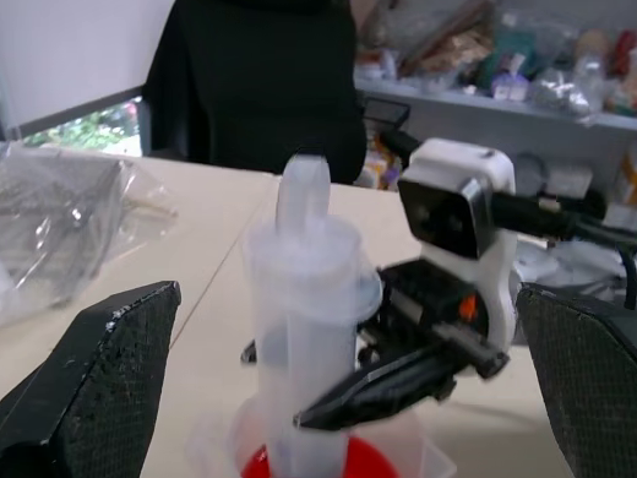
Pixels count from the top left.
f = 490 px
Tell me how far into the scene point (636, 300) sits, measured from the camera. About 10.7 in.
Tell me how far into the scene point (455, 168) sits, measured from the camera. About 8.0 in.
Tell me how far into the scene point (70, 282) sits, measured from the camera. About 15.2 in.
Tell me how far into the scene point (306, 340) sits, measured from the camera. About 6.7 in.
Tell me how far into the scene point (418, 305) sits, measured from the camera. About 8.3 in.
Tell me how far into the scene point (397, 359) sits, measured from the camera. About 7.6 in.
